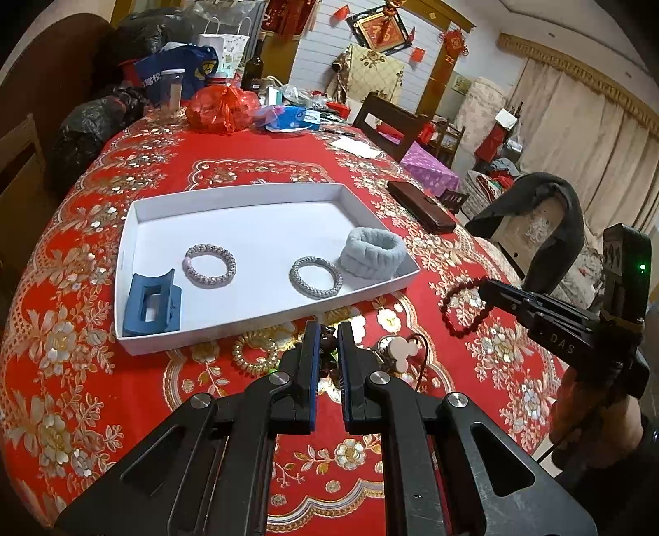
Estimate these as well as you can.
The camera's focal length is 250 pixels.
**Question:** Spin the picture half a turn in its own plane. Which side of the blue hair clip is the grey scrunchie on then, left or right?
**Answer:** left

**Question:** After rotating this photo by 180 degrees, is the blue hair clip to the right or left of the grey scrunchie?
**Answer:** right

